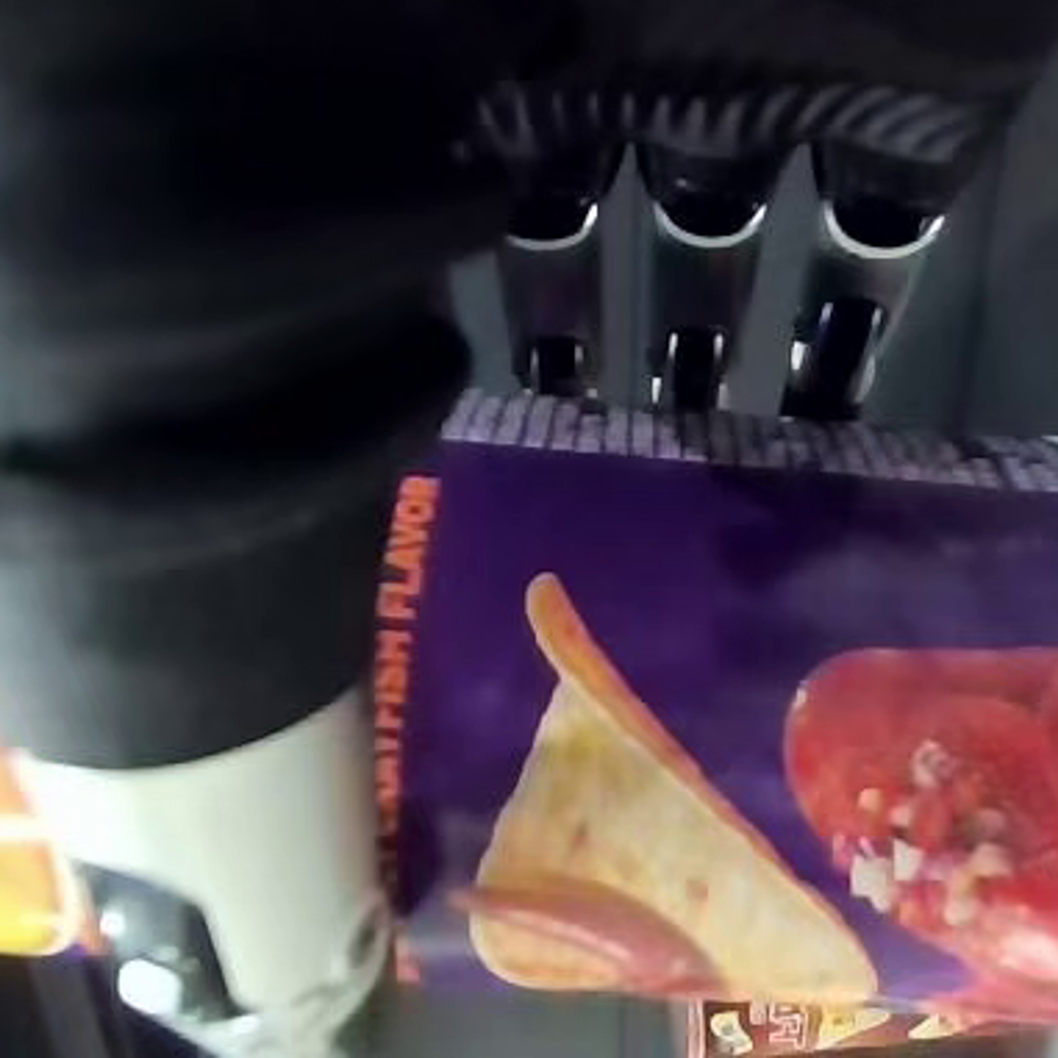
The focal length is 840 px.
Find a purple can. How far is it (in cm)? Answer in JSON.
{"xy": [989, 726], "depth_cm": 9.0}
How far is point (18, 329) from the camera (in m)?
0.04
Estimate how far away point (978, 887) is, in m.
0.09
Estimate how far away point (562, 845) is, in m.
0.09
